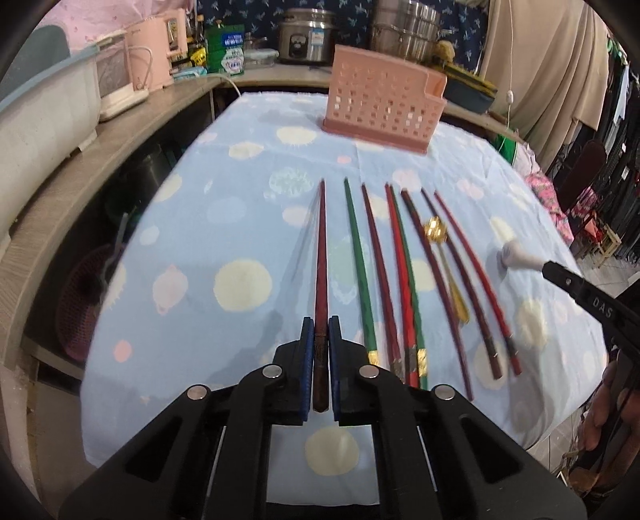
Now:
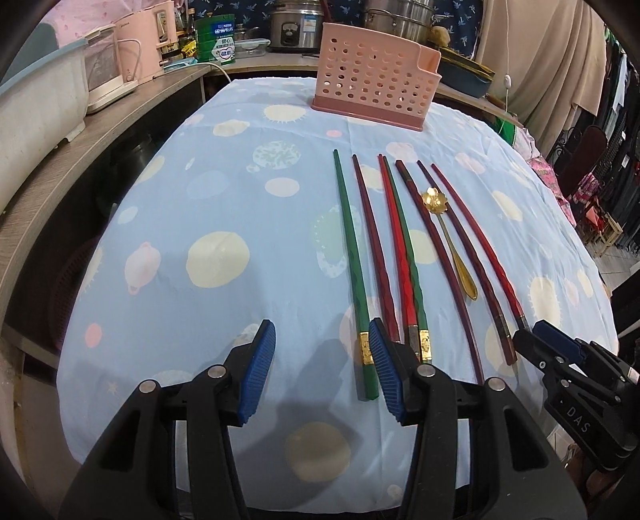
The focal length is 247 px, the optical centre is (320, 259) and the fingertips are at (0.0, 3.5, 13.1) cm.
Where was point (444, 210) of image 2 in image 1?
[443, 239]
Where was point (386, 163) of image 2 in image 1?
[392, 193]
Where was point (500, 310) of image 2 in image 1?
[489, 331]
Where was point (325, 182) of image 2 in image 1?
[336, 211]
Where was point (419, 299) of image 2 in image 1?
[418, 323]
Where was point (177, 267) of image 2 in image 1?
[204, 290]
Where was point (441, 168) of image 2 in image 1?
[442, 196]
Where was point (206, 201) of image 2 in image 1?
[227, 227]
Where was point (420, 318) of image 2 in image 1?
[419, 340]
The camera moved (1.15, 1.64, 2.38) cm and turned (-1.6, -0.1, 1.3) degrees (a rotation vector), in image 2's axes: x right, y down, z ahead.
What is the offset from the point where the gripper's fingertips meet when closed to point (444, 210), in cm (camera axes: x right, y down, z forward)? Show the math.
Match in image 1: (443, 239)
Lens distortion: too large to triangulate
Estimated depth ≈ 21.5 cm
Right of the camera ≈ 12.0 cm
Down from the camera ≈ -4.8 cm
Offset = (right, down, depth) − fingertips = (12.0, -4.8, 21.5) − (0.0, 3.5, 13.1) = (12.0, -8.3, 8.4) cm
If I closed now, would that point be between the fingertips? no
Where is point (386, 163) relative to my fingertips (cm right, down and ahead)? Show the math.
Match in image 1: (392, 193)
Lens distortion: too large to triangulate
Estimated depth ≈ 24.9 cm
Right of the camera ≈ 7.2 cm
Down from the camera ≈ -10.5 cm
Offset = (right, down, depth) − fingertips = (7.2, -10.5, 24.9) − (0.0, 3.5, 13.1) = (7.2, -14.0, 11.8) cm
If I closed now, would that point be between the fingertips? no
